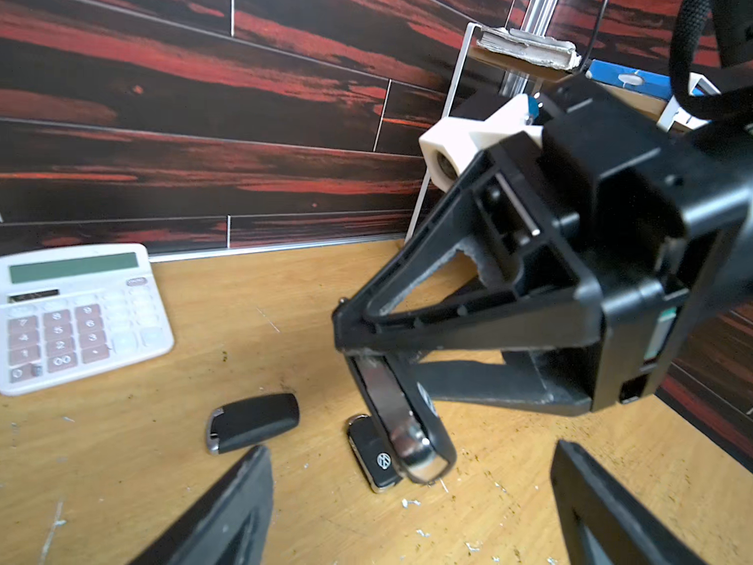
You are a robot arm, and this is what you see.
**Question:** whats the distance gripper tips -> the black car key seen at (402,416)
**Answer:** 0.011 metres.

